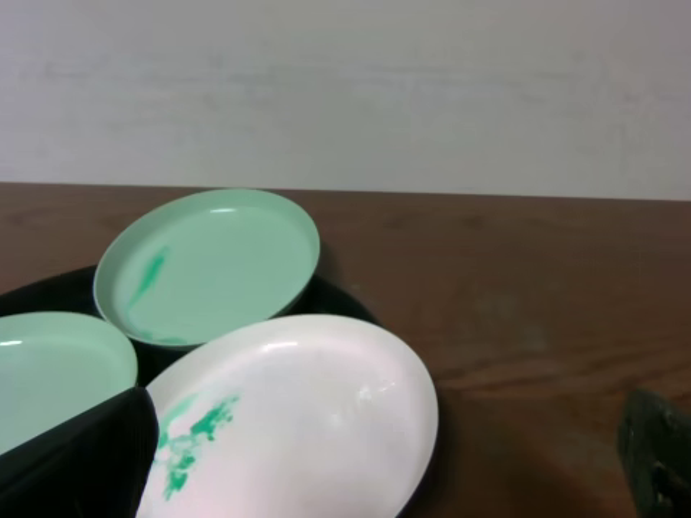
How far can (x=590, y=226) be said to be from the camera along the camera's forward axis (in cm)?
51.9

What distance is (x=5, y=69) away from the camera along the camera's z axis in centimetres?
57.5

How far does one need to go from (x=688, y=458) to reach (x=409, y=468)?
0.599 ft

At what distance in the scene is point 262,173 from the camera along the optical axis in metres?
0.609

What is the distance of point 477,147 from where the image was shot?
56.4cm

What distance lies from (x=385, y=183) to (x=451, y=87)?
0.467 feet

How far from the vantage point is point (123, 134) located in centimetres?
60.2

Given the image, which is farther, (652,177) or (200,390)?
(652,177)

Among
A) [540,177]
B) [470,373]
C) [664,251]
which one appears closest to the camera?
[470,373]

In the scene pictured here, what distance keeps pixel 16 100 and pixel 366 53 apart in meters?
0.430

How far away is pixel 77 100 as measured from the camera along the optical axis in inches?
23.05

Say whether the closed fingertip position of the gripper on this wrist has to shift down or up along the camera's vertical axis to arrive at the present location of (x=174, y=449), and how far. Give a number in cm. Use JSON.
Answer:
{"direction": "down", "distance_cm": 7.4}

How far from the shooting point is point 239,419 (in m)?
0.286

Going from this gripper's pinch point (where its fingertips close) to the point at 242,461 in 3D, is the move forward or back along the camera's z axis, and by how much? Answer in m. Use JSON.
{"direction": "forward", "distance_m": 0.168}

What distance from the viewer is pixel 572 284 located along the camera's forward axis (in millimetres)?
421

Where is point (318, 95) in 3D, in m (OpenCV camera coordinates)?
(-0.030, -0.192, 0.552)

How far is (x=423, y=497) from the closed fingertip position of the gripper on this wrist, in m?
0.189

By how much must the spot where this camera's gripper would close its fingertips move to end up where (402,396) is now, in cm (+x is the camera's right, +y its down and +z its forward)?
(2.7, 4.6, 17.8)

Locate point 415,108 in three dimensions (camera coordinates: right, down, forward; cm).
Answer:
(8.4, -17.9, 54.8)

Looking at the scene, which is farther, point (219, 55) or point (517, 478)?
point (219, 55)

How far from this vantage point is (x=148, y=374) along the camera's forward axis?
1.099 feet

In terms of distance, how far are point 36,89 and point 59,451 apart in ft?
2.132

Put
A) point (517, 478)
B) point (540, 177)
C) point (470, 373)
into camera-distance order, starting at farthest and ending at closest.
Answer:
point (540, 177), point (470, 373), point (517, 478)

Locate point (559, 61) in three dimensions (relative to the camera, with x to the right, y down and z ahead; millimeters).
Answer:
(240, -222, 503)

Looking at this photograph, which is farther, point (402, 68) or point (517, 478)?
point (402, 68)

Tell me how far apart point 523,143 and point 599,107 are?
9.3 centimetres

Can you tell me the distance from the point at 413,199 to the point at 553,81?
0.211m
